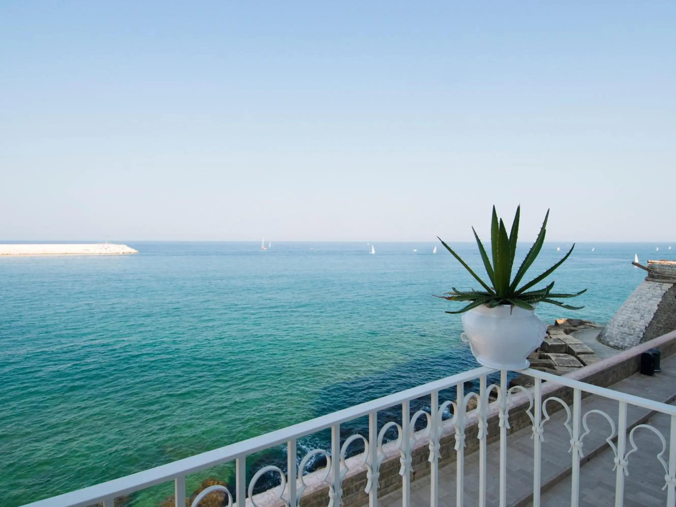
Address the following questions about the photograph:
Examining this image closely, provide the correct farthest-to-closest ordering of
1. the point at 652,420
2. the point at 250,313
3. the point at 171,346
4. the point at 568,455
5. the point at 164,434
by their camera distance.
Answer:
the point at 250,313 → the point at 171,346 → the point at 164,434 → the point at 652,420 → the point at 568,455

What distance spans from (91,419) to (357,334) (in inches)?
606

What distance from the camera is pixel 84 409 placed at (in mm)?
14741

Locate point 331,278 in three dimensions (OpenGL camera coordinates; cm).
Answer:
(-89, -408, -6001)

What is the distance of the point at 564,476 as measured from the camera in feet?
14.0

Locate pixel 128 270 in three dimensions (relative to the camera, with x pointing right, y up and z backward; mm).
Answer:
(-38303, -3164, -70908)

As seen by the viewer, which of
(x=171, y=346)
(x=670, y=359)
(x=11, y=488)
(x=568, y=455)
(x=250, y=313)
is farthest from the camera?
(x=250, y=313)

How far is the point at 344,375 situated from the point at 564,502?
14.2 meters

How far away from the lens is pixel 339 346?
74.1 ft

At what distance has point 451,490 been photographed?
4392 millimetres

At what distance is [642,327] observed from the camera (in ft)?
64.8

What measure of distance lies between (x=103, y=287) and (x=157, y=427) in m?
40.7

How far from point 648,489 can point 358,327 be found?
929 inches

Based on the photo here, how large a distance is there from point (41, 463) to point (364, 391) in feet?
34.9

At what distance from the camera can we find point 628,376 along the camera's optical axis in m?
7.52

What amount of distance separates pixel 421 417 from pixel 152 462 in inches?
375

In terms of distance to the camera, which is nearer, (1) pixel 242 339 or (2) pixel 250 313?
(1) pixel 242 339

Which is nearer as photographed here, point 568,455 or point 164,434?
point 568,455

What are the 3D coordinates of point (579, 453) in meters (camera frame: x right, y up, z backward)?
(1.46, -1.21, -2.25)

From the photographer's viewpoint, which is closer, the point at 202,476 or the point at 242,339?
the point at 202,476

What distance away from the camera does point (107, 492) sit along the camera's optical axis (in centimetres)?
121

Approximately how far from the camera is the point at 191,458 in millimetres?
1387

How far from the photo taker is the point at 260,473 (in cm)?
168
